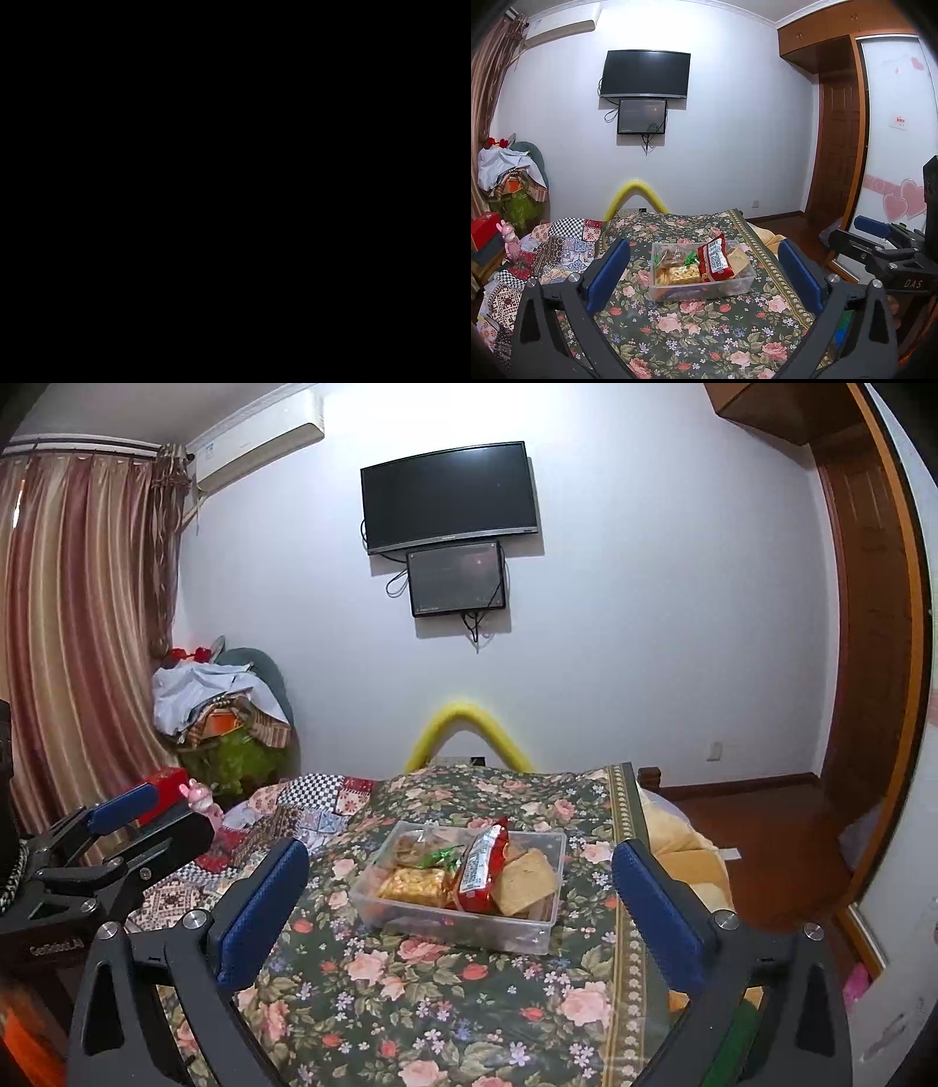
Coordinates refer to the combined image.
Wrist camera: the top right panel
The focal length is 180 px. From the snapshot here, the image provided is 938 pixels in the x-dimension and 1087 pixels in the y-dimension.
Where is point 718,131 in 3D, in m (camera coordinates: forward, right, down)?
(1.588, 0.125, -0.521)

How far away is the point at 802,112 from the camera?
72.74 inches

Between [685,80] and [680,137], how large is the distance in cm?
50.6

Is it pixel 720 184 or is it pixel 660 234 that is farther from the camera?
pixel 720 184

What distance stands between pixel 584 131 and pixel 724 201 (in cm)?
149.0

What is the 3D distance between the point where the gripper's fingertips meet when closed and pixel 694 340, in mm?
301

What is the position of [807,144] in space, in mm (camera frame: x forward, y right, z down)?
(2011, 1340, -572)

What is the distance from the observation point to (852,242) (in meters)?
0.097

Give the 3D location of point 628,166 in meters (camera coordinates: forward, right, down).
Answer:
(1.415, -0.651, -0.187)

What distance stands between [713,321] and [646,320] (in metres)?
0.150

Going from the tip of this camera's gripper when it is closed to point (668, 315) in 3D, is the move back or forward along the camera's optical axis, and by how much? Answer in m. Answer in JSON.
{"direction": "forward", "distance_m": 0.197}

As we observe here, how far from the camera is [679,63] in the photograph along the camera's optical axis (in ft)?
4.038

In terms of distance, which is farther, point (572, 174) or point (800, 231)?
point (800, 231)

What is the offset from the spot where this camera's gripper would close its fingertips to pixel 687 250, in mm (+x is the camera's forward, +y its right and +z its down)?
(372, -51, 149)

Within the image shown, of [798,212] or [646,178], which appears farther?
[798,212]

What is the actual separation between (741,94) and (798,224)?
1.710 meters

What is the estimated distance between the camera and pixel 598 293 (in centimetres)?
6.7

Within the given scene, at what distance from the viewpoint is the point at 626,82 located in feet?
3.753

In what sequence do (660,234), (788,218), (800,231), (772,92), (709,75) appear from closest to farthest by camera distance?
(660,234)
(709,75)
(772,92)
(800,231)
(788,218)

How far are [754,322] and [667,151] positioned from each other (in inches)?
55.37

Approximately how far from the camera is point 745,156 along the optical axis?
1758 mm

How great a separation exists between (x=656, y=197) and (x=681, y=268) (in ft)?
4.066

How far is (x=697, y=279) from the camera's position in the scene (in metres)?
0.368

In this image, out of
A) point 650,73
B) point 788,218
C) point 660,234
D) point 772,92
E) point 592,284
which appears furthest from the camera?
point 788,218

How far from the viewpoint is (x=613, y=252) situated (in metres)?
0.093

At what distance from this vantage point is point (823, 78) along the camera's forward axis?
162.1cm

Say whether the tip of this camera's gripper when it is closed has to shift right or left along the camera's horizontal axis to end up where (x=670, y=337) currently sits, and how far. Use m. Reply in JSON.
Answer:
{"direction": "left", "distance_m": 0.071}
